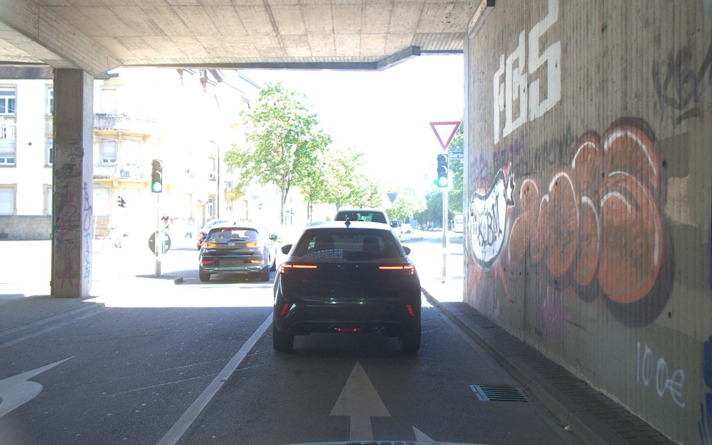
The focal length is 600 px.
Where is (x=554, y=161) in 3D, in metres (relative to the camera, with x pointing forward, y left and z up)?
(6.60, -2.12, 0.60)

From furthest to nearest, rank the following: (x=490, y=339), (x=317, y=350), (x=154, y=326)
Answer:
(x=154, y=326)
(x=490, y=339)
(x=317, y=350)

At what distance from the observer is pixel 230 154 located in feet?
170

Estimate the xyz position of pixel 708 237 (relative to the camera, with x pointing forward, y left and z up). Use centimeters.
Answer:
(378, -219, -11)

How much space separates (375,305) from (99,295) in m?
7.21

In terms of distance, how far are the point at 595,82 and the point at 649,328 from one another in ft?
7.34

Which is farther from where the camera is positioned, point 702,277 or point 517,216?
point 517,216

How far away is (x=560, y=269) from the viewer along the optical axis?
6387 mm

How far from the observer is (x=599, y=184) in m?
5.38

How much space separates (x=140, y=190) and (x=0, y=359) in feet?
131

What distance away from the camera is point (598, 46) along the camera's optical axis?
5449 mm

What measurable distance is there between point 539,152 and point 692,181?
3.17 m

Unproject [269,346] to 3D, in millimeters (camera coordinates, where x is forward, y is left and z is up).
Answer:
(7420, 1147, -1503)

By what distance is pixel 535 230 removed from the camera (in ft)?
23.7

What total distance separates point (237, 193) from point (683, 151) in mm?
50962

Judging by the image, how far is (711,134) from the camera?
147 inches

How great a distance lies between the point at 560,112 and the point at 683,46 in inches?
94.2

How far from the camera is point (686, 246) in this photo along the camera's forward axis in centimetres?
397

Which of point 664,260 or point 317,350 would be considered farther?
point 317,350

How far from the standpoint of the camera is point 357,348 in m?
6.49

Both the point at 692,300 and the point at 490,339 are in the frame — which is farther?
the point at 490,339

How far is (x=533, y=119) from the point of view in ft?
24.1

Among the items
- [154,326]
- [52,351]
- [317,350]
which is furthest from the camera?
[154,326]
